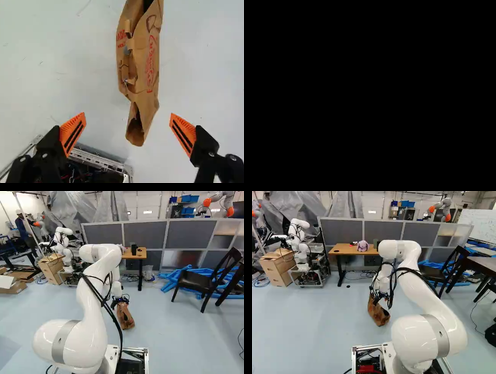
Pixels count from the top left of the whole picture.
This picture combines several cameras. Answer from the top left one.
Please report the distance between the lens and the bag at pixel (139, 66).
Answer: 22.5 centimetres
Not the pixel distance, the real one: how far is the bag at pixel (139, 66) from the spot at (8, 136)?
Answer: 85.7 centimetres
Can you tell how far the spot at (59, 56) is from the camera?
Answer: 50.6 centimetres
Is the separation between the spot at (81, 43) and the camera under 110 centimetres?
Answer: Yes
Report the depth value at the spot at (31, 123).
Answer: 60.5 centimetres
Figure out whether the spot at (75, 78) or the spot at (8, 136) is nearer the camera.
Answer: The spot at (75, 78)
